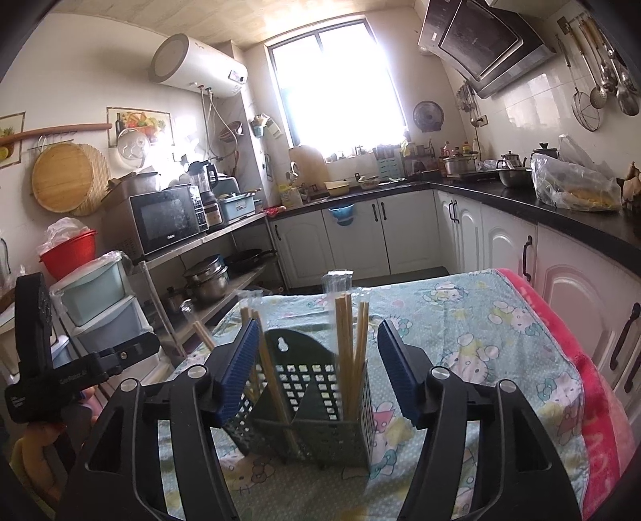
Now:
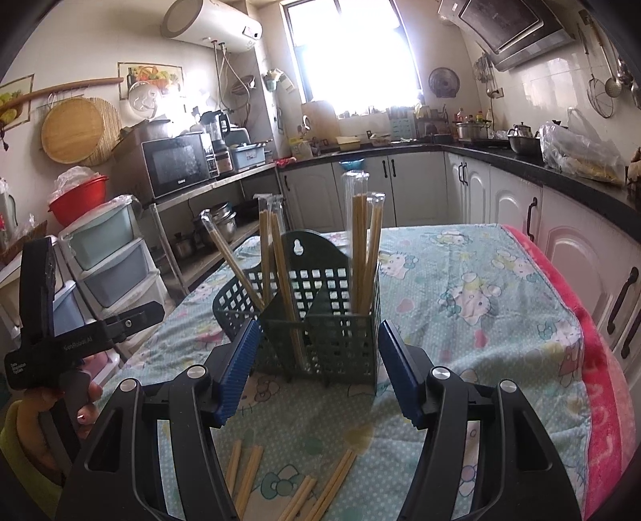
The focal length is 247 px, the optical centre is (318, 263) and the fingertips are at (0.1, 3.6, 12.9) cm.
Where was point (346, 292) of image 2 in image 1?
[335, 385]
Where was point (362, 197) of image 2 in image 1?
[346, 297]
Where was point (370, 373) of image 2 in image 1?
[363, 458]
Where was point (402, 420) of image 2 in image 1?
[396, 499]
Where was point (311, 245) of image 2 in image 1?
[296, 343]
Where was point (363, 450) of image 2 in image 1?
out of view
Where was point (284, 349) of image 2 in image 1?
[276, 441]
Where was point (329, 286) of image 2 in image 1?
[318, 379]
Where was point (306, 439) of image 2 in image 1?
[303, 519]
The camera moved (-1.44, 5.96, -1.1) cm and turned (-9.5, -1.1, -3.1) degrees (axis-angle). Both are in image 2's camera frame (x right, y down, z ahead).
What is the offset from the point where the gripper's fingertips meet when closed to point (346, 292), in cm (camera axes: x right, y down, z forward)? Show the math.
In image 1: (335, 385)
Lens distortion: too large to triangulate
Depth: about 28.2 cm
Right of the camera = (x - centre x) * depth / focal length = (346 - 318) * 28.2 / 247 = 3.2 cm
Down from the camera = (y - centre y) * depth / focal length = (292 - 263) * 28.2 / 247 = 3.3 cm
From the fingertips = (right, down, depth) - fingertips = (3.2, 3.3, 28.2) - (0.1, 3.6, 12.9) = (3.1, -0.3, 15.3) cm
Between the fingers? no
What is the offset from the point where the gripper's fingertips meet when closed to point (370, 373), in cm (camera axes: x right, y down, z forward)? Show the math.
In image 1: (363, 458)
Lens distortion: too large to triangulate
Depth: about 23.9 cm
Right of the camera: about 5.5 cm
Down from the camera: about 11.7 cm
From the fingertips = (right, down, depth) - fingertips = (5.5, 11.7, 23.9) - (0.1, 3.6, 12.9) = (5.4, 8.1, 11.0) cm
Between the fingers? no
